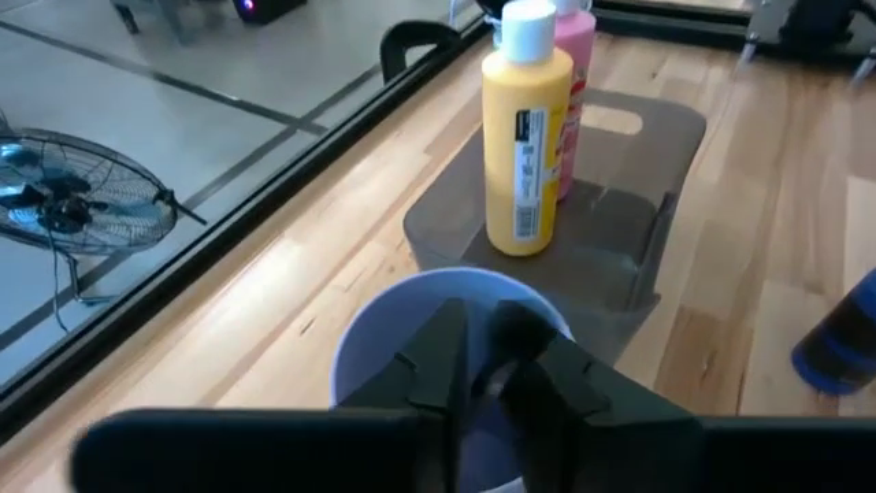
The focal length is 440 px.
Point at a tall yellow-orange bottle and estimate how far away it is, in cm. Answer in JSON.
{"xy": [527, 69], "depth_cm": 23.0}
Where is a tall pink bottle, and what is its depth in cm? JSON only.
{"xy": [579, 22], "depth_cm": 26.7}
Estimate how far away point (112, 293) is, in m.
1.467
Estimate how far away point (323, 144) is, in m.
0.428
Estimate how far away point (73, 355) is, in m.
0.285
